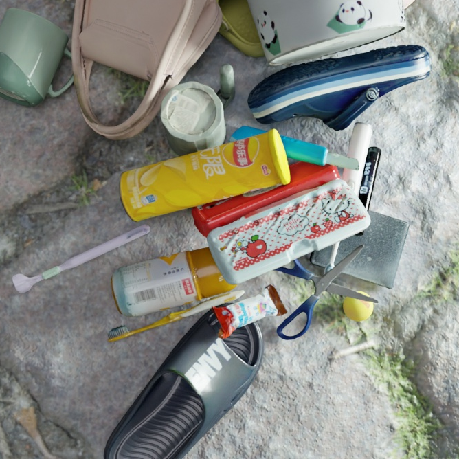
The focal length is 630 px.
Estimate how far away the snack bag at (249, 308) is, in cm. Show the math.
Opposite edges: (218, 333), (284, 306)
Real span across the view ≈ 9.3 cm
Apparent span = √((284 − 218)² + (333 − 306)²) = 71 px
Depth = focal length × real span / apparent span = 630 × 9.3 / 71 = 82.5 cm
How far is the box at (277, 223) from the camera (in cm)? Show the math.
Opposite edges: (212, 257), (355, 191)
Real span across the view ≈ 20.3 cm
Apparent span = √((355 − 212)² + (257 − 191)²) = 157 px
Depth = focal length × real span / apparent span = 630 × 20.3 / 157 = 81.5 cm
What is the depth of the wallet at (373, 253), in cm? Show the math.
Opposite edges: (310, 254), (394, 280)
Real span across the view ≈ 12.1 cm
Apparent span = √((394 − 310)² + (280 − 254)²) = 88 px
Depth = focal length × real span / apparent span = 630 × 12.1 / 88 = 86.6 cm
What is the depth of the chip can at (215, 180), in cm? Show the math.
Opposite edges: (120, 196), (286, 155)
Real span across the view ≈ 22.1 cm
Apparent span = √((286 − 120)² + (196 − 155)²) = 171 px
Depth = focal length × real span / apparent span = 630 × 22.1 / 171 = 81.4 cm
